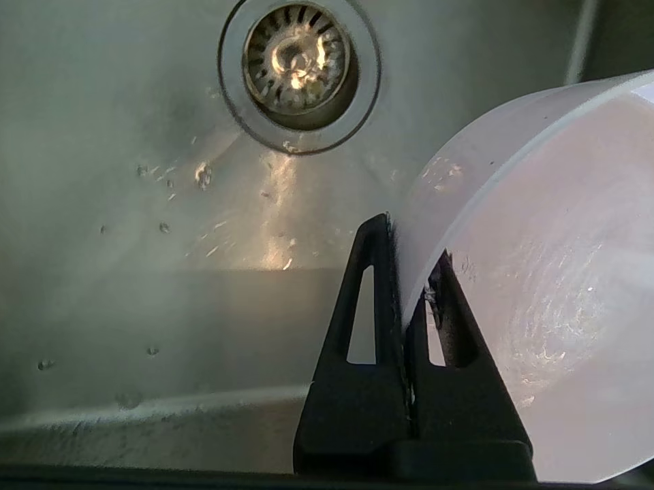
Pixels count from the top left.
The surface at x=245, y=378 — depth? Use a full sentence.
The distance from the camera to the surface at x=245, y=378 comes out to 0.371 m.

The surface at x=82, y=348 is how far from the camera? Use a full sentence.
Looking through the camera, the surface at x=82, y=348 is about 0.334 m away.

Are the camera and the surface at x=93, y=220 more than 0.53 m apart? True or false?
False

